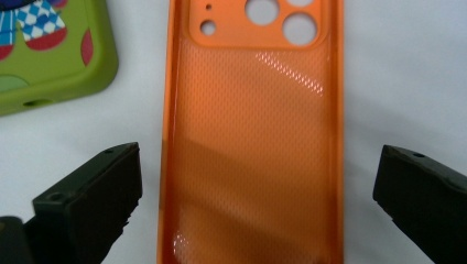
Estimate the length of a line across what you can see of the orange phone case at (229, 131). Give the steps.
Real size: about 7.7 cm
Opposite edges: (163, 131), (341, 131)
Size in the image = 341 - 163 = 178 px
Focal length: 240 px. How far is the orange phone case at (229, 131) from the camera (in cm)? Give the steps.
Distance from the camera = focal length * real size / size in the image = 240 * 7.7 / 178 = 10.4 cm
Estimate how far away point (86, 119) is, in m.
0.111
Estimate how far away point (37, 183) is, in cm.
11.0
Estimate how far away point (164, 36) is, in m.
0.113
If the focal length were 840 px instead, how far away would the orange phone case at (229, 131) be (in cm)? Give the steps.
Distance from the camera = focal length * real size / size in the image = 840 * 7.7 / 178 = 36.3 cm
